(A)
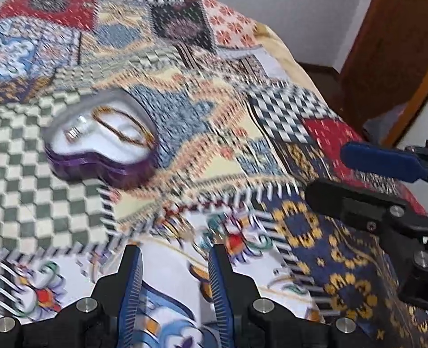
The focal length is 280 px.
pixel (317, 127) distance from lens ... 37.0 cm
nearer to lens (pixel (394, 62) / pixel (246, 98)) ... pixel (246, 98)
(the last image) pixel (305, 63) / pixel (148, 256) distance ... 222.3 cm
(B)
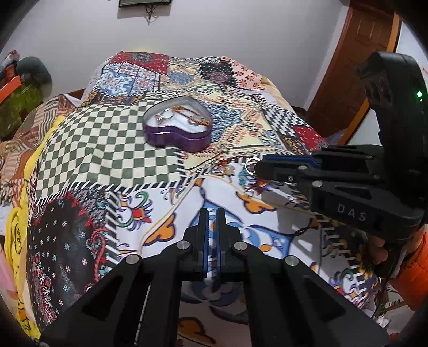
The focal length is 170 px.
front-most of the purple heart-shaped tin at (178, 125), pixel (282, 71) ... the purple heart-shaped tin at (178, 125)
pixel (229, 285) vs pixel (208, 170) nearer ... pixel (229, 285)
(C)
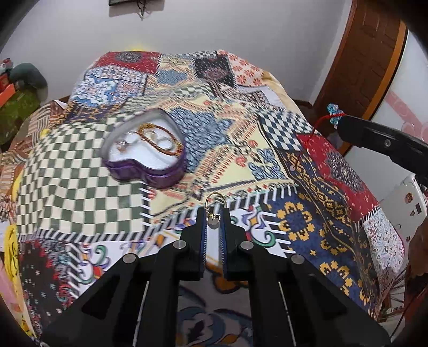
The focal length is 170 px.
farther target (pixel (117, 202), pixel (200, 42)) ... pixel (200, 42)
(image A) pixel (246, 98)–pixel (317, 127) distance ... 12.3 cm
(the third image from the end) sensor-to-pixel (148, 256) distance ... 16.7 cm
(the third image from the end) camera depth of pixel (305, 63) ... 202.0 cm
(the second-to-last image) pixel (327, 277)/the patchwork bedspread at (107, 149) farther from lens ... the patchwork bedspread at (107, 149)
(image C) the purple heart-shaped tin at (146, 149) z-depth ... 16.6 cm
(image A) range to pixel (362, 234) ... 21.3 cm
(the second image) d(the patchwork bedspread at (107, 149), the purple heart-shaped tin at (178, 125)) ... 10.8 cm
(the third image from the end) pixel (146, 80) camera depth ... 33.7 cm
